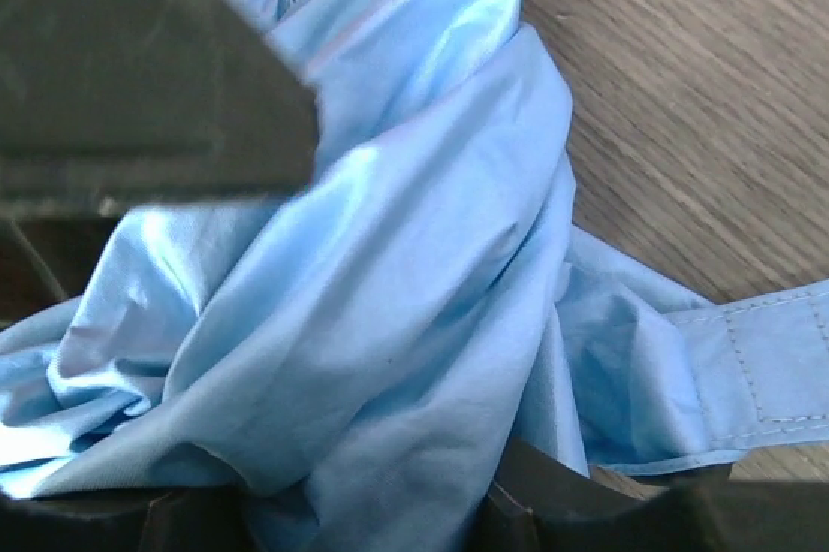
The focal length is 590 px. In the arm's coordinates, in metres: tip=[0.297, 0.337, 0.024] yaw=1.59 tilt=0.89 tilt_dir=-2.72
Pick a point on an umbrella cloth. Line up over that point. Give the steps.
Umbrella cloth: at (371, 302)
Spot straight below the gripper: (370, 378)
Gap right in the picture ~ 0.029 m
Gap up in the picture ~ 0.024 m
Picture right, in the arm's axes = (cos(yaw), sin(yaw)) = (cos(1.59), sin(1.59)) = (-0.019, 1.000)
Picture up, in the arm's axes = (-sin(yaw), cos(yaw)) = (-1.000, -0.019)
Move = gap right * picture right + gap up * picture up = 0.029 * (-0.019, 1.000) + 0.024 * (-1.000, -0.019) = (-0.025, 0.029) m
Target = tip + move = (0.297, 0.337) + (-0.025, 0.029) = (0.272, 0.366) m
Distance to move = sqrt((-0.025)**2 + 0.029**2) = 0.038 m
Lined up already (within 0.02 m)? 0.038 >= 0.02, so no
